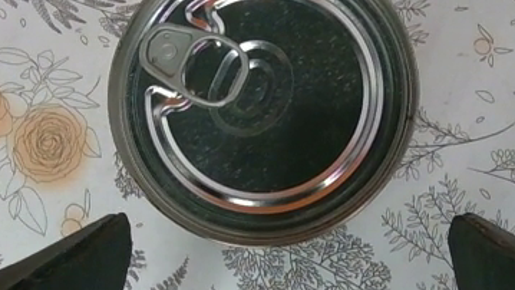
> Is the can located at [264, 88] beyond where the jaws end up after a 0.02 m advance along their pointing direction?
Yes
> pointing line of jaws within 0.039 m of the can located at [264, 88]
Yes
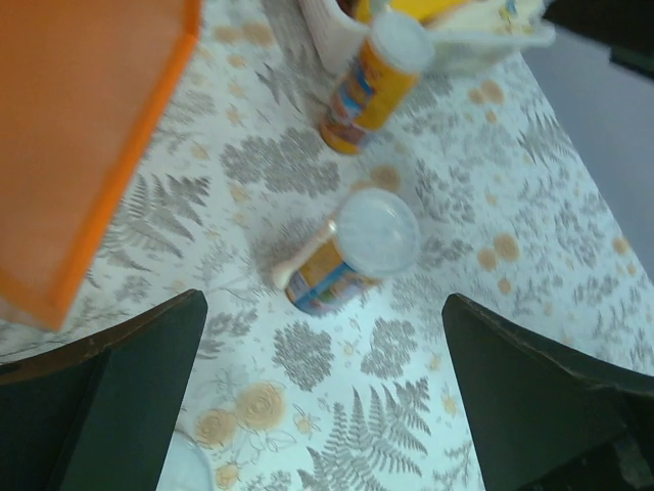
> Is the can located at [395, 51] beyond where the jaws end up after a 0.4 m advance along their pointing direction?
No
